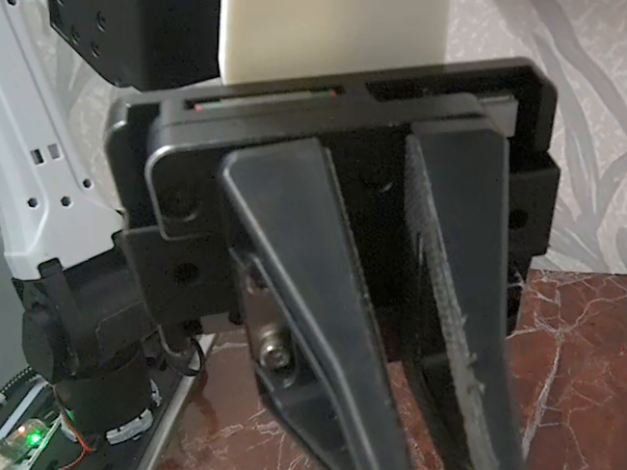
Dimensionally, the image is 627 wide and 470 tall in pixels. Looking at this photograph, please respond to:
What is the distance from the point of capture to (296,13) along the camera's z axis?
0.138 metres

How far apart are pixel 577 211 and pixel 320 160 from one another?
680 millimetres

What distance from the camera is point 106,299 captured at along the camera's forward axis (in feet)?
1.522

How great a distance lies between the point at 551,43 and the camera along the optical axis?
2.159 ft

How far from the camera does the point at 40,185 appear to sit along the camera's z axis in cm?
44.2

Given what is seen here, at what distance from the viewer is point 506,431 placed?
100 mm

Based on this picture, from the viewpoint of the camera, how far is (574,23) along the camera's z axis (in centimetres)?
64.4

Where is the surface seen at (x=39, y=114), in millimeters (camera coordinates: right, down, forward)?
(-160, -68, 442)

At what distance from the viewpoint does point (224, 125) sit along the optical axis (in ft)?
0.449

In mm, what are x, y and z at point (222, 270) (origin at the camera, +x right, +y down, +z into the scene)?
(-19, 8, 158)

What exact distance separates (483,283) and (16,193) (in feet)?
1.272

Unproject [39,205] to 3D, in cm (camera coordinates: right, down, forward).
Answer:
(-16.2, -1.6, 44.5)

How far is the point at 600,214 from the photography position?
0.725 meters

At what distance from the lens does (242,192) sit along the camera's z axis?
0.411 feet
